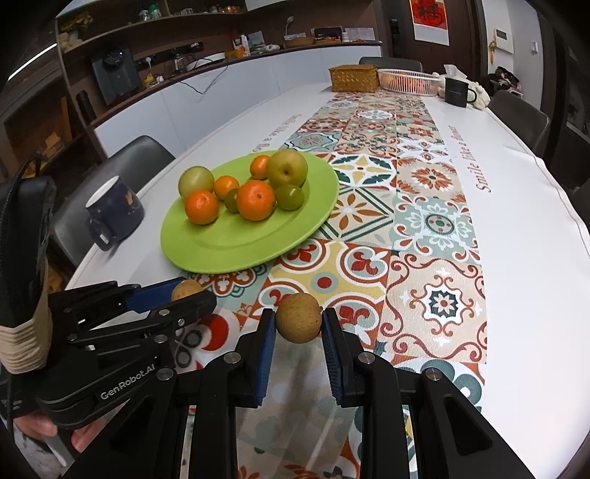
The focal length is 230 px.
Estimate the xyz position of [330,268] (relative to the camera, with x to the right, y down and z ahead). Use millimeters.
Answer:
(27, 12, 190)

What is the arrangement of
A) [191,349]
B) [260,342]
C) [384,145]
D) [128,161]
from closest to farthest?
1. [260,342]
2. [191,349]
3. [384,145]
4. [128,161]

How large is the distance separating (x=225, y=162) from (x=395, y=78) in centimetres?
68.1

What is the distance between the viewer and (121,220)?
270 mm

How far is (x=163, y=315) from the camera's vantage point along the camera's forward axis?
0.373 feet

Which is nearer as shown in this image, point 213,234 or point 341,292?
point 341,292

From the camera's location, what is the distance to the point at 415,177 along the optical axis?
253 mm

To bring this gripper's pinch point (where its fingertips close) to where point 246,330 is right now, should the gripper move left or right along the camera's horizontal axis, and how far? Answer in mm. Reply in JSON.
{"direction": "left", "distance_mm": 42}

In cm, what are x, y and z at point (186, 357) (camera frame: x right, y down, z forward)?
(-9.2, 8.5, 15.7)

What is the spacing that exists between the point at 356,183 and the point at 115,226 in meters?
0.356

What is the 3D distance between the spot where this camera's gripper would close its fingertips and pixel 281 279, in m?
0.066

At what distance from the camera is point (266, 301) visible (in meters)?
0.180

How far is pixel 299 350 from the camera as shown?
15.0 cm

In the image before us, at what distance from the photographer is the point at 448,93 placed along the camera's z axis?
1.597 feet

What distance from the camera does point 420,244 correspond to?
0.188m

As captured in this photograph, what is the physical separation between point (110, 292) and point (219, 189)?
175 mm

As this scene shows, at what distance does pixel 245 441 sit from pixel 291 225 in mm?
185

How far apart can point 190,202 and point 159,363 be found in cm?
19.5

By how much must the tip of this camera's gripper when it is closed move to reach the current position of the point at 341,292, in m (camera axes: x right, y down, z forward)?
(0.032, -0.006, 0.044)

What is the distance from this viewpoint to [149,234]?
281mm

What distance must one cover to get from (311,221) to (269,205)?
4.7 centimetres

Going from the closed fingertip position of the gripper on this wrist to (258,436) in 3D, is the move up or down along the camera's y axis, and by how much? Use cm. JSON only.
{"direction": "down", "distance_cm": 8.3}

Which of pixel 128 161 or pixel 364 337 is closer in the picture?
pixel 364 337

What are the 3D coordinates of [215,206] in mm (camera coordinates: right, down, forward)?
(-93, -54, 240)

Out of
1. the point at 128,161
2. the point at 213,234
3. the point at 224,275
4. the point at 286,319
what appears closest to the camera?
the point at 286,319

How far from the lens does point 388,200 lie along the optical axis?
233 mm

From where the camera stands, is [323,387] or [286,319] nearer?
[286,319]
